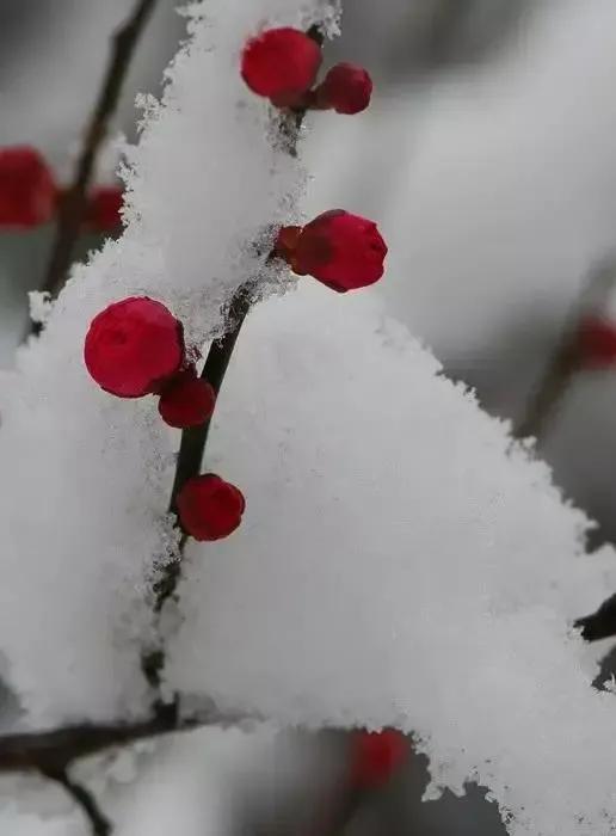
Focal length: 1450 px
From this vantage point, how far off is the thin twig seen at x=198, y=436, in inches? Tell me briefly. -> Measured from the camera, the thin twig seen at x=198, y=436 is 5.1 inches away.
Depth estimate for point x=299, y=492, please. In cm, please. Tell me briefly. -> Looking through the camera, point x=299, y=492 is about 15.0 centimetres away.
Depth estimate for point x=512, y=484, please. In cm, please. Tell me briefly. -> The estimated depth of point x=512, y=484 from the camera is 16.1 centimetres.
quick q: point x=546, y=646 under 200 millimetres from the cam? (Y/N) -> Y
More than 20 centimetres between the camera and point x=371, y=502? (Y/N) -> N
